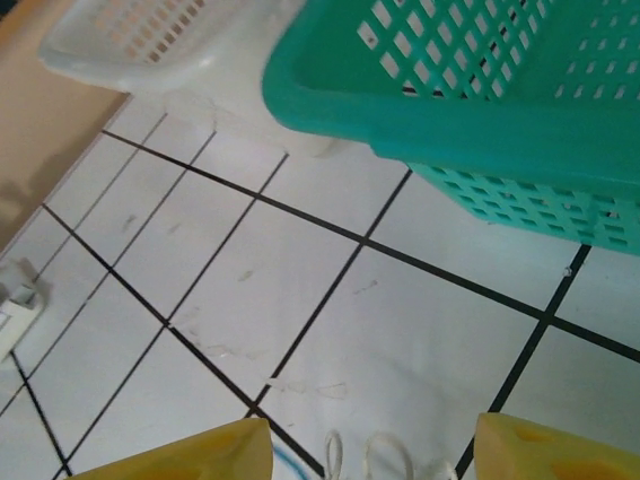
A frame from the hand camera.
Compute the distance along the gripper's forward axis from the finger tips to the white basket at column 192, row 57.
130 millimeters forward.
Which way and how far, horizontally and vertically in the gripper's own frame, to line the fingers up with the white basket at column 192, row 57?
Move the gripper 70 millimeters to the left and 72 millimeters up.
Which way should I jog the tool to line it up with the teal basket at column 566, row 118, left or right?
That's right.
